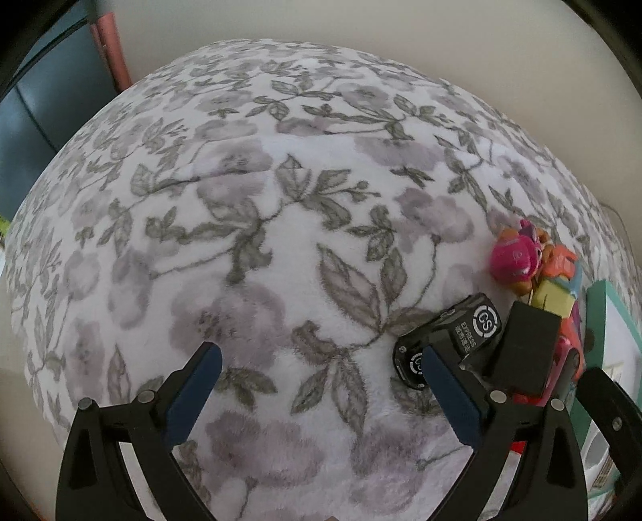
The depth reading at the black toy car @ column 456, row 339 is 10.9 centimeters.
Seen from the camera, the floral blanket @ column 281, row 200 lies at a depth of 16.5 centimeters.
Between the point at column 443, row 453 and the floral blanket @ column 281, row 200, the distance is 19.8 centimeters.
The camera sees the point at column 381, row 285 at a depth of 14.6 centimeters.
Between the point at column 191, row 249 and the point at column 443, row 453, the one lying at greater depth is the point at column 191, row 249.
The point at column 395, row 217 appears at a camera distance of 16.4 centimeters.
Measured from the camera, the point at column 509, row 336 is 10.4 centimeters away.
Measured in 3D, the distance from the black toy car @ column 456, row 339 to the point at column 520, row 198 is 19.1 centimeters.
